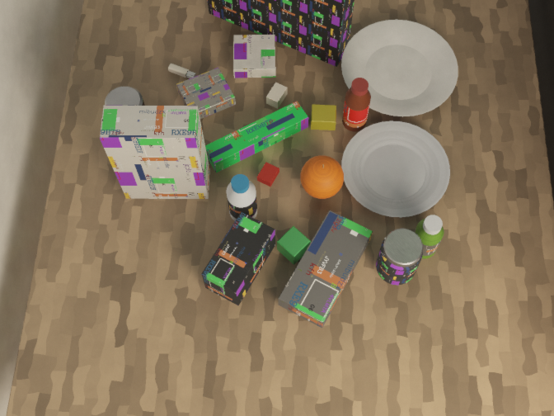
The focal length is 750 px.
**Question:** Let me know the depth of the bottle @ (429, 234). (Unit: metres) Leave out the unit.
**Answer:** 1.24

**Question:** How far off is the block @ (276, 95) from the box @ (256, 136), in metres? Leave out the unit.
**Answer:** 0.10

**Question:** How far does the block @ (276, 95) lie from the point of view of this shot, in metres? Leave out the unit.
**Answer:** 1.43

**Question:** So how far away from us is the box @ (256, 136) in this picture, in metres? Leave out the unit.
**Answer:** 1.38

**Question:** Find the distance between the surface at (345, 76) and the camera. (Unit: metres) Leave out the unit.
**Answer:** 1.45

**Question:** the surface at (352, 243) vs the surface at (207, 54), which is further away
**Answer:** surface at (207, 54)

